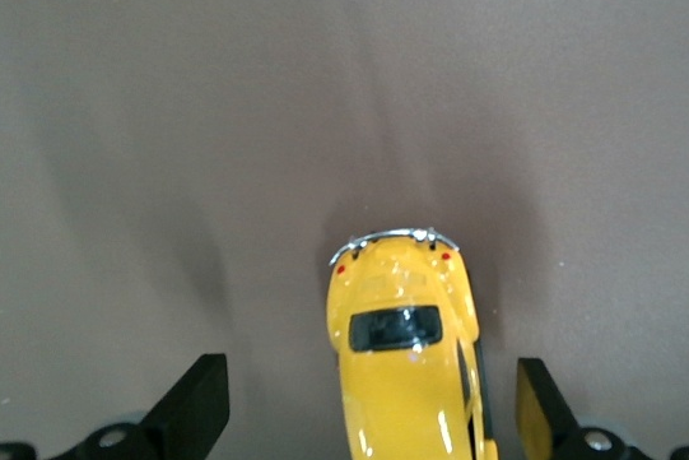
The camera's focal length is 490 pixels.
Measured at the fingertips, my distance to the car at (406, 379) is 1.2 in.
